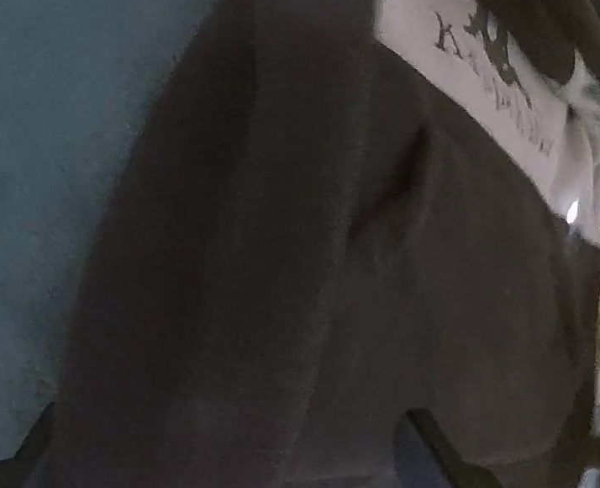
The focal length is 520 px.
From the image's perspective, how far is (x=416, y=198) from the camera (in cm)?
19.1

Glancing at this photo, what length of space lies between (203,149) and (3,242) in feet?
0.203

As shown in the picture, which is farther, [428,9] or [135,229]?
[428,9]

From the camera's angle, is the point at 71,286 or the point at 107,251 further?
the point at 71,286

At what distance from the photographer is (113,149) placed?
0.148 meters

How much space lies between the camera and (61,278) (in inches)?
5.36

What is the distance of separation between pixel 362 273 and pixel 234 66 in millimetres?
82

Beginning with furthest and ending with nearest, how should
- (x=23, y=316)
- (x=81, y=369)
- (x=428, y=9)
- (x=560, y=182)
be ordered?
(x=560, y=182) > (x=428, y=9) > (x=23, y=316) > (x=81, y=369)

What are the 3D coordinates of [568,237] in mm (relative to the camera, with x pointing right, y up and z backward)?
(186, 6, -320)

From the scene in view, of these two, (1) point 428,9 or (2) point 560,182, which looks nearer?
(1) point 428,9

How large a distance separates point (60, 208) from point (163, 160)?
0.038 m

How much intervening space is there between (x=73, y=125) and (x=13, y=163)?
22 mm

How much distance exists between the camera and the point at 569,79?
0.314 metres

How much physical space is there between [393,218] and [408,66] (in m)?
0.065

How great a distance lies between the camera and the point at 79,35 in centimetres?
14.0

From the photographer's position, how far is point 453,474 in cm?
9.0

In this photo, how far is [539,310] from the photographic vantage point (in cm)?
28.1

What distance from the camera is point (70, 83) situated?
5.45 inches

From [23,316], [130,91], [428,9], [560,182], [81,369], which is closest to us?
[81,369]

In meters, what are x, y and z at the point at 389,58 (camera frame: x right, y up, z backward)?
(0.036, 0.072, -0.190)

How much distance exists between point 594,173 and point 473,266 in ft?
0.768

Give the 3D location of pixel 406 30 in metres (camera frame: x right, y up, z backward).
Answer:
(0.046, 0.088, -0.198)

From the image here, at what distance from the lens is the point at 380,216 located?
0.599ft
